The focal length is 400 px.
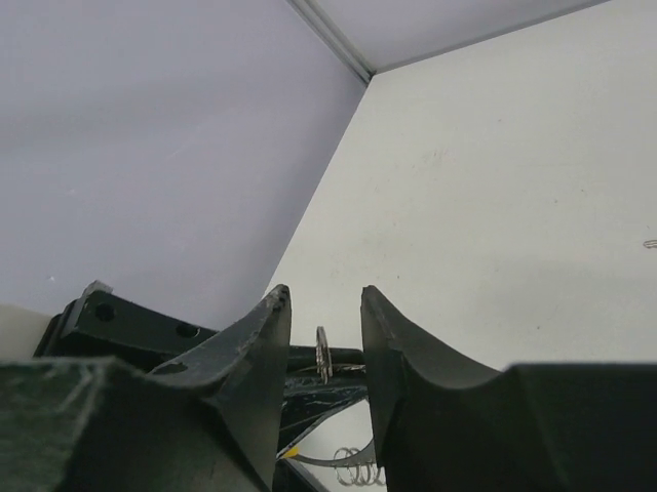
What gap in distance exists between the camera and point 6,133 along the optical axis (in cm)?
53.8

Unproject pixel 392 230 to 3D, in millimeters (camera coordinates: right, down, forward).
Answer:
(93, -28, 592)

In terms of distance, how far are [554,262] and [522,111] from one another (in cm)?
23.6

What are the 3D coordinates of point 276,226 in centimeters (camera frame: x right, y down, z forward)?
(-10.9, -4.7, 82.1)

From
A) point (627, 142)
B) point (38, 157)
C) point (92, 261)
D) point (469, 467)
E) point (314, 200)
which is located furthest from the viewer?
point (314, 200)

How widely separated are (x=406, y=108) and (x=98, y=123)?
508mm

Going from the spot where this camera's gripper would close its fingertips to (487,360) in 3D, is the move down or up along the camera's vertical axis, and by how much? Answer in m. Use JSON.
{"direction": "down", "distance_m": 0.096}

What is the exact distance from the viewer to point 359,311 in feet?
1.839

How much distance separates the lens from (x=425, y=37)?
73.5cm

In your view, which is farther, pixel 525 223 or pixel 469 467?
pixel 525 223

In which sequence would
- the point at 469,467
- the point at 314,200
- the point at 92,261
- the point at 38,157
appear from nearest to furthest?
the point at 469,467 < the point at 38,157 < the point at 92,261 < the point at 314,200

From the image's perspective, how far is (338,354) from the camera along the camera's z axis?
0.171m

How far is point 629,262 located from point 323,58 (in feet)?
2.294

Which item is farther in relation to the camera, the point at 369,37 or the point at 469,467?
the point at 369,37

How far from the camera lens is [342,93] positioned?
88.5cm

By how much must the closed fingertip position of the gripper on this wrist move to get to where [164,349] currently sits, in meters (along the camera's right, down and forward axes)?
(-0.065, 0.023, 0.010)

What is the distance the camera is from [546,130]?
488mm

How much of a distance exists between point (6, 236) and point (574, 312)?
2.320 ft

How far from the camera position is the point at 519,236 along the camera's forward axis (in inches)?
17.55

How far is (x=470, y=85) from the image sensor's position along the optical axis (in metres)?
0.628

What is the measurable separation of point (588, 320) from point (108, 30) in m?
0.733

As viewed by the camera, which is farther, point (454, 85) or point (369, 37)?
point (369, 37)

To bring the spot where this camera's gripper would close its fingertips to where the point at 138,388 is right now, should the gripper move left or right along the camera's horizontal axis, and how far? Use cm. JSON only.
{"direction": "left", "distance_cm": 1.7}

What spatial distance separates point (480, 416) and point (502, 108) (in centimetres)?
60.2

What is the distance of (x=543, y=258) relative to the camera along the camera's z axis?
16.36 inches

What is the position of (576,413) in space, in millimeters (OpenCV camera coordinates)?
(20, 13, 32)

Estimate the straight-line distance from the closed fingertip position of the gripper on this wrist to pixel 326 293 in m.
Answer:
0.479
